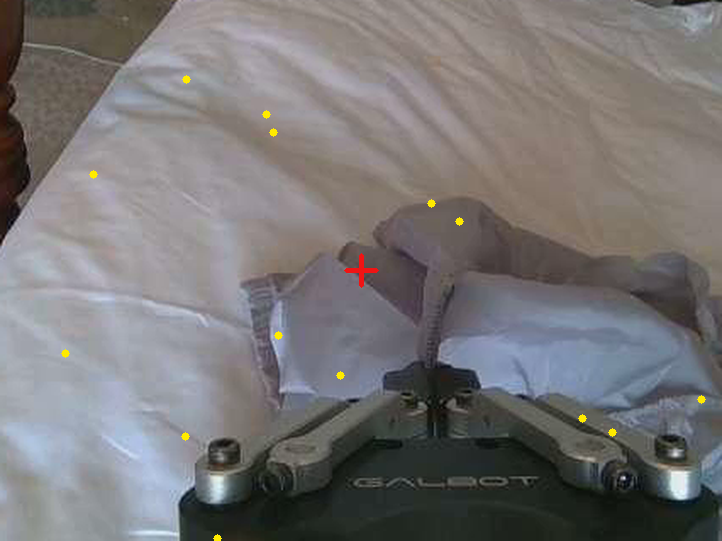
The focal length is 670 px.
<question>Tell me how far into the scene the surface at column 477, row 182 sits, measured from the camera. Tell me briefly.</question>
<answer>I'd say 24.3 inches.</answer>
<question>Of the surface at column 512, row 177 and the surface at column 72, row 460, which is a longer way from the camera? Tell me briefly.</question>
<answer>The surface at column 512, row 177 is farther.</answer>
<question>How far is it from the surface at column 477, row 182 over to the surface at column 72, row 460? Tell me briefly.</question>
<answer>Somewhere around 17.0 inches.</answer>
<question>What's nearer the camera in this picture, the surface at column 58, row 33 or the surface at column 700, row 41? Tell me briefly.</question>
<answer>The surface at column 700, row 41, it seems.</answer>
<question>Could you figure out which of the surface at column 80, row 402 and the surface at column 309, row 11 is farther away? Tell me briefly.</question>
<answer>Probably the surface at column 309, row 11.</answer>
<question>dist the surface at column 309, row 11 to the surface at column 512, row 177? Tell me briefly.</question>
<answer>Estimated: 13.6 inches.</answer>
